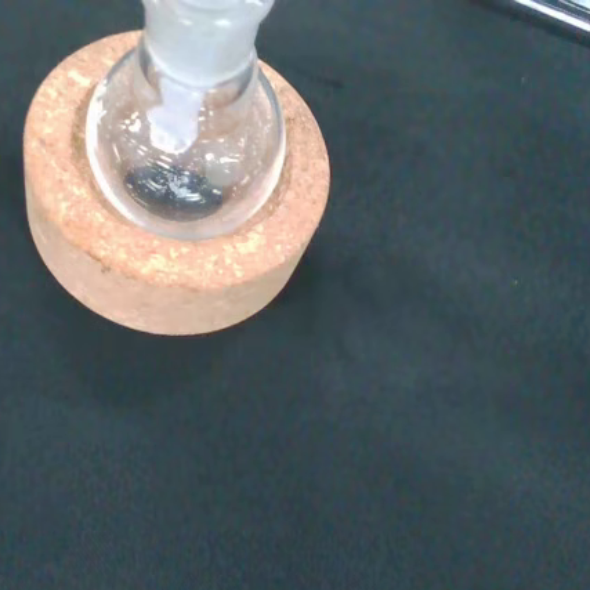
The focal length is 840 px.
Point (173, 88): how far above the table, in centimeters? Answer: 5.8 centimeters
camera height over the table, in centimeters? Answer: 20.7 centimeters
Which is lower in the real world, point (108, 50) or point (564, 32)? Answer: Point (564, 32)
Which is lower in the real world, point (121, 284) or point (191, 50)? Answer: Point (121, 284)
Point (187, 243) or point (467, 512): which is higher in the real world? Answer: Point (187, 243)
